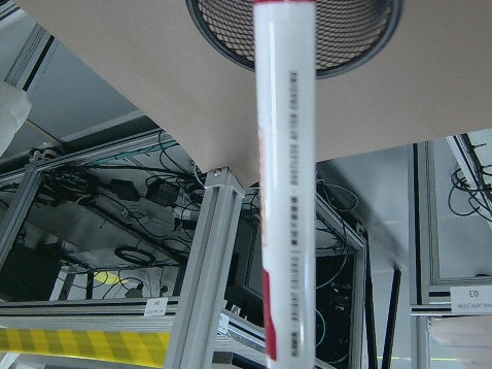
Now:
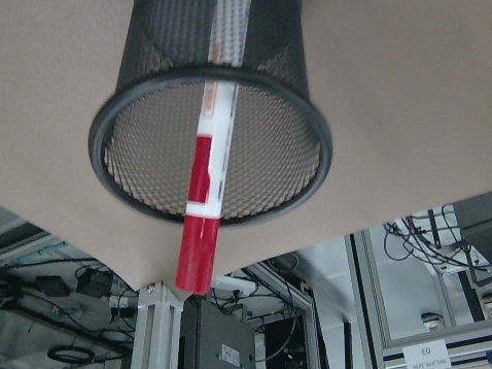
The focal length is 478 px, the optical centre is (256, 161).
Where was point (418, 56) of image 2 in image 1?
out of view
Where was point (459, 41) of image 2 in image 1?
out of view
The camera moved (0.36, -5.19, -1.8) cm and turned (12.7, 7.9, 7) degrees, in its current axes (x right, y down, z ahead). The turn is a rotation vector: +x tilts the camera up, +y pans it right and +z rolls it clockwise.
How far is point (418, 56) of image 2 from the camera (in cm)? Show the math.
Match in image 1: out of view, so can't triangulate
Depth by eye ~ 28.2 cm
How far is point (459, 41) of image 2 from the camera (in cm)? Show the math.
Match in image 1: out of view, so can't triangulate
Depth by eye ~ 27.6 cm
